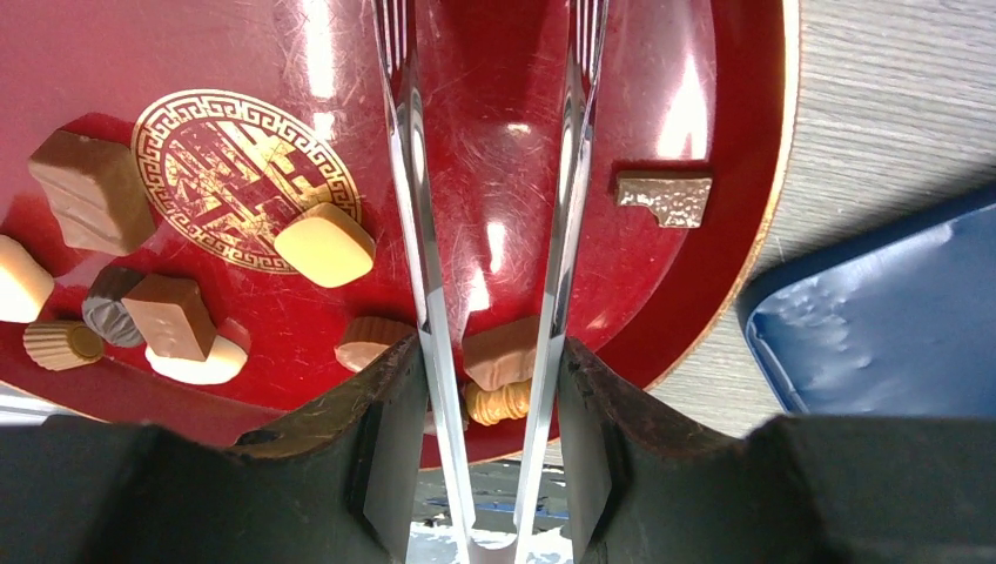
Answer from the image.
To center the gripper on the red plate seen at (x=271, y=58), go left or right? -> left
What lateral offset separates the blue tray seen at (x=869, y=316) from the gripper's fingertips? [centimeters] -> right by 14.1 cm
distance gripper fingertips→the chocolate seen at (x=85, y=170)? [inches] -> 4.9 in
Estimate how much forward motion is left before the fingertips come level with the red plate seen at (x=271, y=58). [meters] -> 0.047 m
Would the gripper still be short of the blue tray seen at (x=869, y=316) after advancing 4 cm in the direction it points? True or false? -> false
